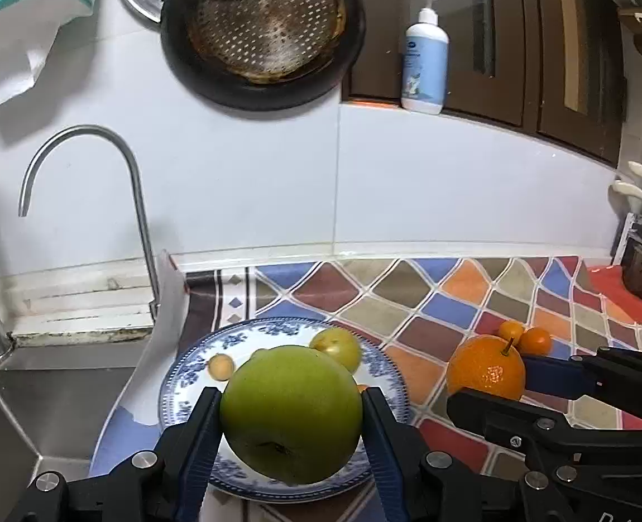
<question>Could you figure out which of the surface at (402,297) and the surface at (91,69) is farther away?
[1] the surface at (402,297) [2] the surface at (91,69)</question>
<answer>[1]</answer>
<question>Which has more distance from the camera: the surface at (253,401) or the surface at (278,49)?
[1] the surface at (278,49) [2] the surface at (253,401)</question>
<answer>[1]</answer>
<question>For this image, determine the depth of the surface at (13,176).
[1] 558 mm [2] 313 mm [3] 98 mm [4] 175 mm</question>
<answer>[2]</answer>
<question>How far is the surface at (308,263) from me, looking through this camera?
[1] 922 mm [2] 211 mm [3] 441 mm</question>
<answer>[3]</answer>
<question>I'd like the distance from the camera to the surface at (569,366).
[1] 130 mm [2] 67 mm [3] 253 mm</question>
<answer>[1]</answer>
